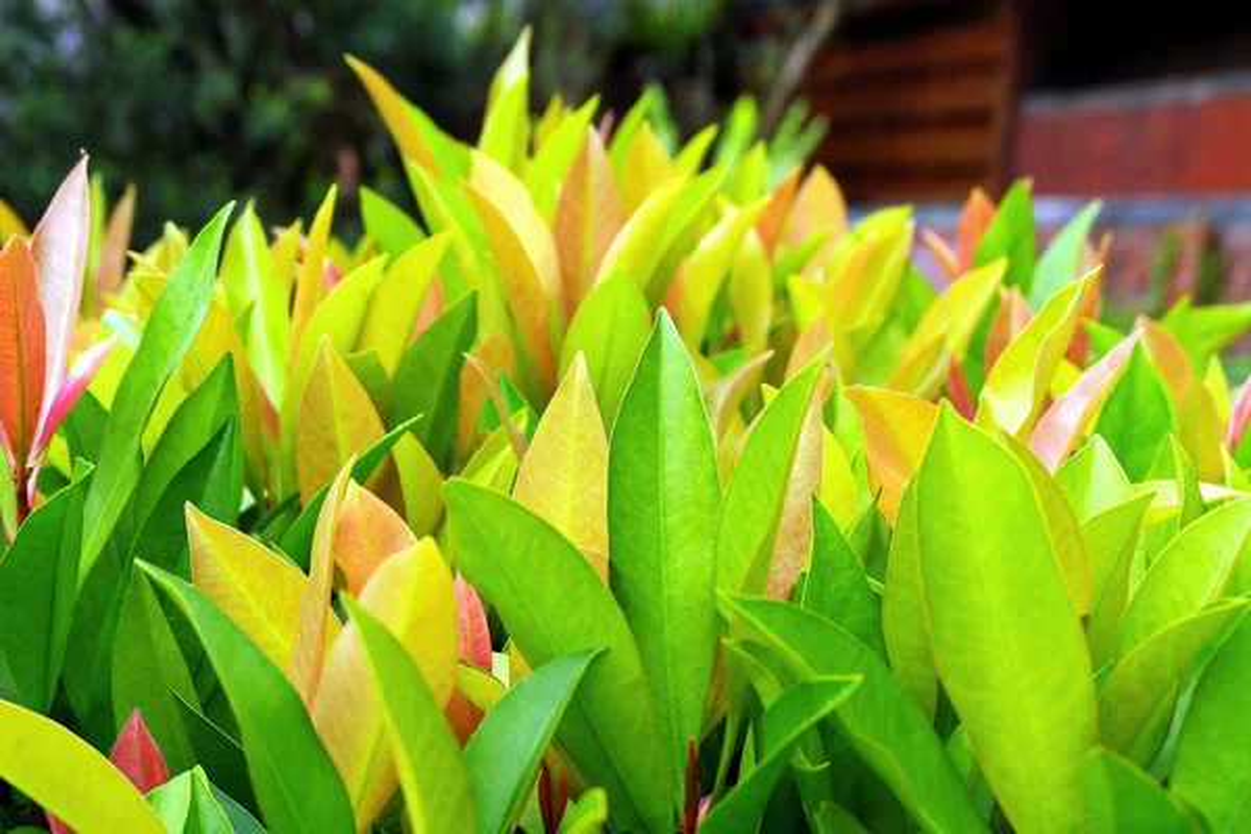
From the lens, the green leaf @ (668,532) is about 34 cm away.
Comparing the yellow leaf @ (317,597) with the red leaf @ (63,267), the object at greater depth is the red leaf.
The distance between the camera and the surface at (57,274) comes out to 40 cm.
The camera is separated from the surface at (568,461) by 35 cm.
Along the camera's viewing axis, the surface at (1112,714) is 32 cm out.
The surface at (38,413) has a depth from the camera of 38 cm.
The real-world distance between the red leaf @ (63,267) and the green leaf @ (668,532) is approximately 13 cm.
